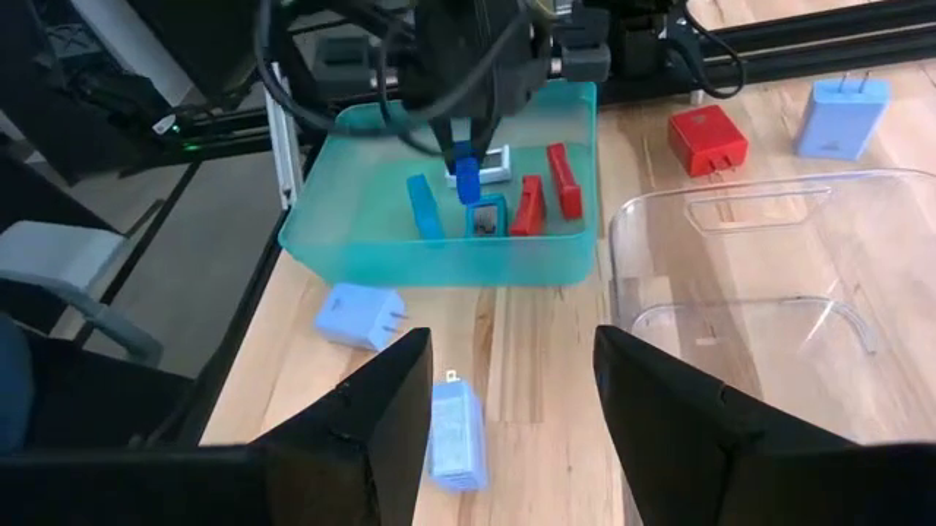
tool tip to the blue block at 846,107:
382 millimetres
